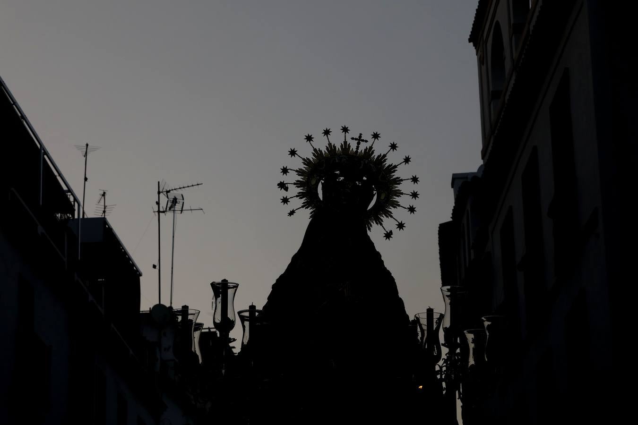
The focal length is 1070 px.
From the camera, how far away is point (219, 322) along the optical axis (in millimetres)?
15617

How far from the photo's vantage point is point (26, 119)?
19.3 meters

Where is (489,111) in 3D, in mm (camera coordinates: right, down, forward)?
(4609, -2735, 28875)

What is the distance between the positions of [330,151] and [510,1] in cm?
567

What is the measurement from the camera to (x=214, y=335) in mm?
15930

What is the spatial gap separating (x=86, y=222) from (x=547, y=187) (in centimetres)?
1609

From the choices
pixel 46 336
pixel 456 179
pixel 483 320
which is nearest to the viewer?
pixel 483 320

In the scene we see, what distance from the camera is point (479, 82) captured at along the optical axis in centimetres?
3114

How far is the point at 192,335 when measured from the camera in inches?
622

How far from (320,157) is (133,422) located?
1015 centimetres

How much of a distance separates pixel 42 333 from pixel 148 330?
21.7 metres

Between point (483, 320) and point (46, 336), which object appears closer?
point (483, 320)

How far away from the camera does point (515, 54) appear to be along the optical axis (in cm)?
2491

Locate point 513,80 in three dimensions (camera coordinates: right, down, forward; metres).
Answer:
(4.52, -3.07, 24.88)

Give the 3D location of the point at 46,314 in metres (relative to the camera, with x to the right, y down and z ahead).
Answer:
(-5.31, 1.98, 20.86)

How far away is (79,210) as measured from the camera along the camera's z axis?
22.6 metres

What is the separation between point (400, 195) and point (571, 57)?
10286 mm

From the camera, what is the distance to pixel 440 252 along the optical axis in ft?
134

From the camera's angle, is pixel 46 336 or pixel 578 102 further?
pixel 46 336

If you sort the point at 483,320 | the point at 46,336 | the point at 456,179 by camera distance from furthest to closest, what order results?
the point at 456,179, the point at 46,336, the point at 483,320

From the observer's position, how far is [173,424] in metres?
41.2

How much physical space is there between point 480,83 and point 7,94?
1590cm

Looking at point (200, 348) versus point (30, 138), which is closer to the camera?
point (200, 348)
